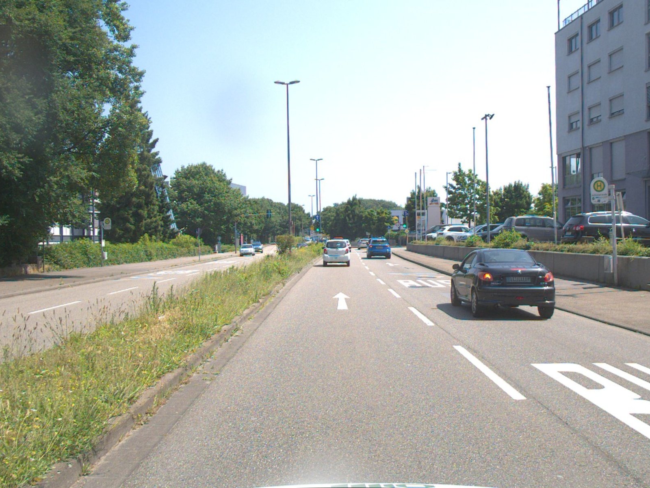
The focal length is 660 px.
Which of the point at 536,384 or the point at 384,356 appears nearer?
the point at 536,384

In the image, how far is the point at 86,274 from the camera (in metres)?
35.4

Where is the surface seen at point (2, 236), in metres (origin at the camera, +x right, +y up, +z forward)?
(-14.65, 0.31, 30.37)

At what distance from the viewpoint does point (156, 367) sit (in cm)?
676

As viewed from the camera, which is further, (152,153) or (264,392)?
(152,153)

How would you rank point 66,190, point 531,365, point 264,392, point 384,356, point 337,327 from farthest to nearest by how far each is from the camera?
point 66,190
point 337,327
point 384,356
point 531,365
point 264,392

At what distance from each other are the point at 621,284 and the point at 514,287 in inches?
333

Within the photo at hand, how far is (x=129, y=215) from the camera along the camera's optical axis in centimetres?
7429

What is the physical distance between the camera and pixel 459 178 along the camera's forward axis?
256 feet

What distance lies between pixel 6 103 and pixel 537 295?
20.9 metres

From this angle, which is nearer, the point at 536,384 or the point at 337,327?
the point at 536,384

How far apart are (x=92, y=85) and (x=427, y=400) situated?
2897 centimetres

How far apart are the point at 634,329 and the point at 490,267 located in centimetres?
281

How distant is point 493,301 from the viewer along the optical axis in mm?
12682

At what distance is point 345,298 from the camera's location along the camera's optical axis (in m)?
17.8

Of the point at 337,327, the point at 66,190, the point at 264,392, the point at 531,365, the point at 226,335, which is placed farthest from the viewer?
the point at 66,190

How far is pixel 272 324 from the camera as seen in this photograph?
12.0 m

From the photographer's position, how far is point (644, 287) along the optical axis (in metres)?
17.9

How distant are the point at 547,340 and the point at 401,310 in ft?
15.9

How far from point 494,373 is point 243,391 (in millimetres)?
2997

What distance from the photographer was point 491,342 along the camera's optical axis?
10041mm

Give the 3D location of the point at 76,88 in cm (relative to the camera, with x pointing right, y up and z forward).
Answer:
(-1116, 669, 2992)

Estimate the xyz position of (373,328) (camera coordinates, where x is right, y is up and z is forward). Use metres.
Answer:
(0.85, -1.42, 11.52)
